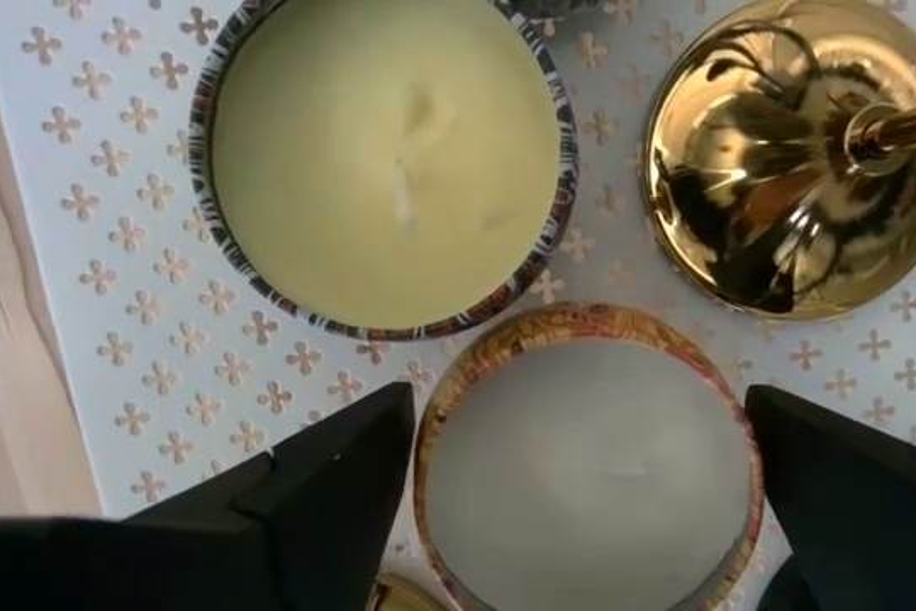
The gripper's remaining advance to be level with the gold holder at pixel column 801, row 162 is 1.0 cm.
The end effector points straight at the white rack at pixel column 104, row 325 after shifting 10.4 cm left and 1.2 cm up.
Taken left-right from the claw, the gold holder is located 4.1 cm right.
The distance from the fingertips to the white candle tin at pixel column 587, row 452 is 1.9 cm.
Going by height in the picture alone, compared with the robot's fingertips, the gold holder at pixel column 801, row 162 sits higher.
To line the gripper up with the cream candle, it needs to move 3.4 cm left.
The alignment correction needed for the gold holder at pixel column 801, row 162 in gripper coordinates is 4.1 cm right and 4.7 cm up.
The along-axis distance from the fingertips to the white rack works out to 1.5 cm.
